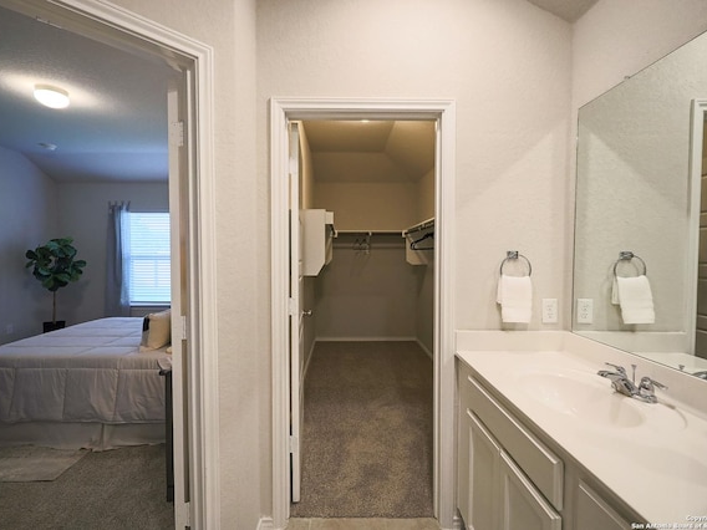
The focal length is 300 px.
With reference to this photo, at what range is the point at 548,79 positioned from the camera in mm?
1553

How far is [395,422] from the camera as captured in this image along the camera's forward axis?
2.44 m

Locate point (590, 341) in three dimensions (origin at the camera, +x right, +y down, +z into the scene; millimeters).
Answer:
(1094, 356, 1438)

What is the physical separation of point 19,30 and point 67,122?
1.68m

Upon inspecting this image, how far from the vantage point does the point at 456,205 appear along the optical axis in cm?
153

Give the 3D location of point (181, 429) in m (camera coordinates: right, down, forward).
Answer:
(-0.70, 0.67, 1.17)

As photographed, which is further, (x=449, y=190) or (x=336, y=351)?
(x=336, y=351)

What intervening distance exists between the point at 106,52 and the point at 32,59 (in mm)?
600

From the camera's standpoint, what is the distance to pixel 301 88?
1459mm

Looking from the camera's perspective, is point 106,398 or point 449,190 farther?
point 106,398

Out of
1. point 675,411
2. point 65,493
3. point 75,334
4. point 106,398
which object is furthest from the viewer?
point 75,334

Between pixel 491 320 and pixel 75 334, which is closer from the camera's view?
pixel 491 320

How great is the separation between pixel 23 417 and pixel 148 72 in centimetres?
271

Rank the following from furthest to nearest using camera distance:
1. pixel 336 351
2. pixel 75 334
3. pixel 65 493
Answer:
pixel 336 351, pixel 75 334, pixel 65 493

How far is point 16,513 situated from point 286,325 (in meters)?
1.84

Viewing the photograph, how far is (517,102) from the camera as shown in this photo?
5.05ft

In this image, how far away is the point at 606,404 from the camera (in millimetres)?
1131

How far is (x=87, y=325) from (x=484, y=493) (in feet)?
12.6

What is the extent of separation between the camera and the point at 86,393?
79.9 inches

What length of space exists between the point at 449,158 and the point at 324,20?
92 cm

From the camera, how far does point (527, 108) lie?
1.54m

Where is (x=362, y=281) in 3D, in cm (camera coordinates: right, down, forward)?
(13, 27, 481)

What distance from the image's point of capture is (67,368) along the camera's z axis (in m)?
2.03
